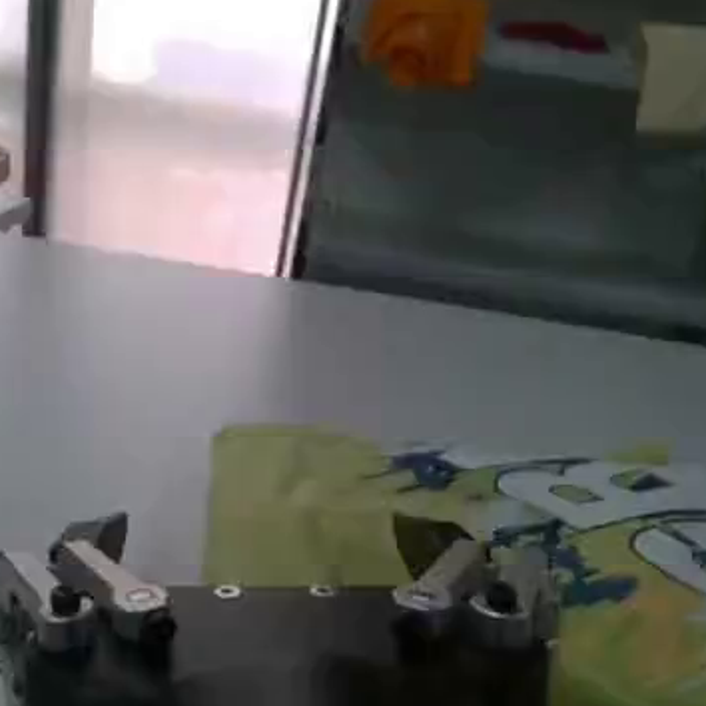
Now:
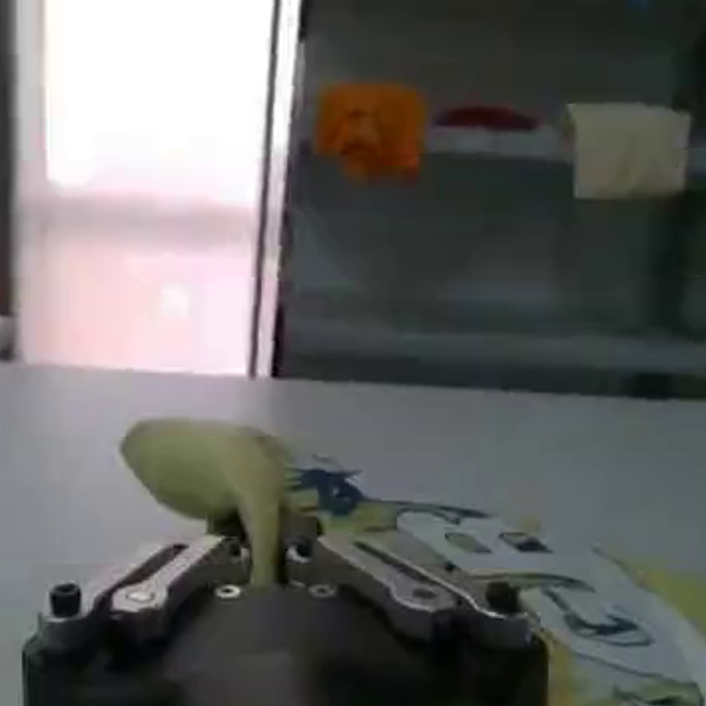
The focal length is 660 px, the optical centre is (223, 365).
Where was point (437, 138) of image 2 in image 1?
[497, 51]
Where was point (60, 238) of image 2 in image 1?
[98, 131]
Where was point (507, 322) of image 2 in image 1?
[544, 259]
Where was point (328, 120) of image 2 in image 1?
[379, 22]
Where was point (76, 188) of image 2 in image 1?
[118, 83]
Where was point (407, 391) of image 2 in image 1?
[410, 303]
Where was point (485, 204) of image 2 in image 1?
[541, 134]
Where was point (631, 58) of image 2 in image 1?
out of view
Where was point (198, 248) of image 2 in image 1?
[236, 155]
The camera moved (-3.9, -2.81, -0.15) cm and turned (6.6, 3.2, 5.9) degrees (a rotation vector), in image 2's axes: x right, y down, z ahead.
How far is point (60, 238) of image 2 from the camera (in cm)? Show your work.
Same point in image 1: (98, 131)
Lens distortion: small
With the camera's turn undone = (98, 131) rotated by (-6.6, -3.2, -5.9) degrees = (45, 227)
Shift in x = 45 − 60 = -15 px
Pixels from centre = 45 − 223 = -178 px
Depth = (focal length × move right − pixels from centre × move ahead) / shift = (660 × (-3.9) − (-178) × (-0.15)) / (-15) = (-2574 − 26.7) / (-15) = -2600.7 / (-15) = 173.4 cm
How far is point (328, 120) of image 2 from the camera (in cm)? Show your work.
Same point in image 1: (379, 22)
Lens distortion: small
With the camera's turn undone = (379, 22) rotated by (-6.6, -3.2, -5.9) degrees = (304, 105)
Shift in x = 304 − 328 = -24 px
Pixels from centre = 304 − 223 = 81 px
Depth = (focal length × move right − pixels from centre × move ahead) / shift = (660 × (-3.9) − 81 × (-0.15)) / (-24) = (-2574 − (-12.15)) / (-24) = -2561.85 / (-24) = 106.7 cm
